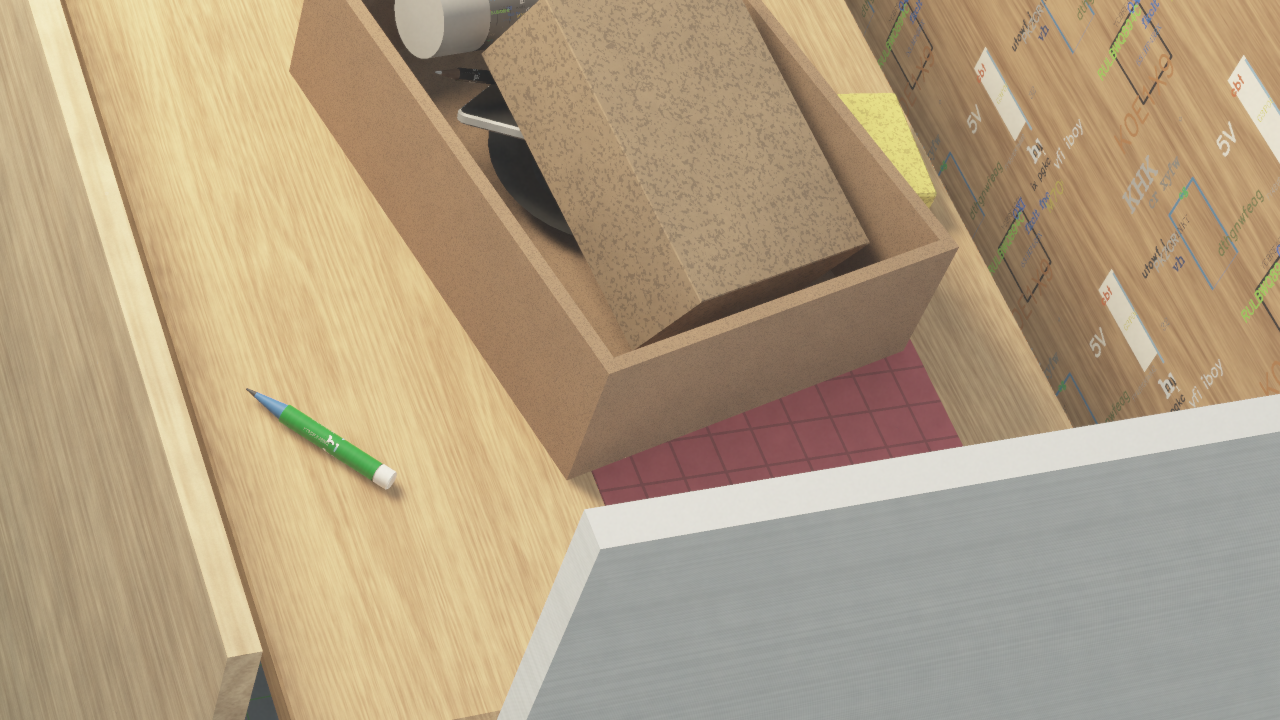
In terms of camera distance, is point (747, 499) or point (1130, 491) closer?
point (747, 499)

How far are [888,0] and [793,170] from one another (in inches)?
37.30

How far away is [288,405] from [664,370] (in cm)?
25.1

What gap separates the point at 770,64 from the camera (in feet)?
6.02

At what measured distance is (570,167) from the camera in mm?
1755

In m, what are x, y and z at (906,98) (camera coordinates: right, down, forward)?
(0.283, -0.277, 2.697)

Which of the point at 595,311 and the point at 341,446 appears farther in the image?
the point at 595,311

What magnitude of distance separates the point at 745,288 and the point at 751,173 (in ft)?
0.30

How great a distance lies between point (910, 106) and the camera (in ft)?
8.83

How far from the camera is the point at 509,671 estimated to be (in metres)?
1.62

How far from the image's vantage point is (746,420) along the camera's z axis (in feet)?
5.89

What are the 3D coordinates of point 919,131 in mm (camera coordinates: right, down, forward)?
(295, -241, 2681)

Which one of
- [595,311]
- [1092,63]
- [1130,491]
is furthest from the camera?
[1092,63]

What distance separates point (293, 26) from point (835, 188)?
433 millimetres

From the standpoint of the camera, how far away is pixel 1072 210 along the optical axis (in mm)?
2441

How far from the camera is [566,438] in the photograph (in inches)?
67.09

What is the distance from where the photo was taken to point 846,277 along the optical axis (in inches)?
68.36
